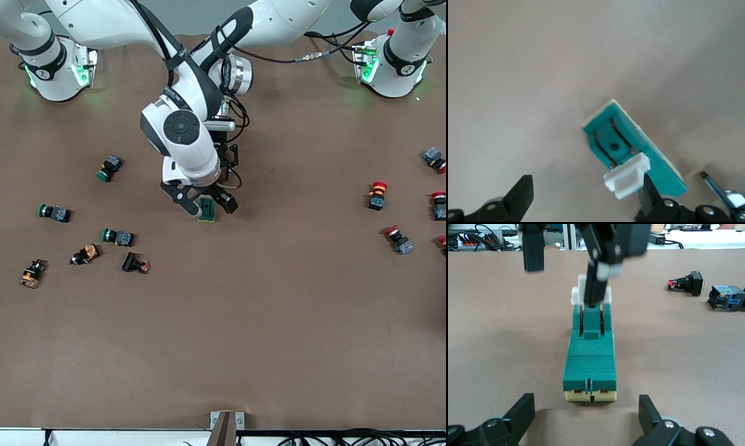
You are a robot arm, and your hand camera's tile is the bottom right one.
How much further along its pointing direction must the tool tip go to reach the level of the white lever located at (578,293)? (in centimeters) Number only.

3.9

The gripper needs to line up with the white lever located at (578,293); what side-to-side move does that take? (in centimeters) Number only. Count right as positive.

-1.1

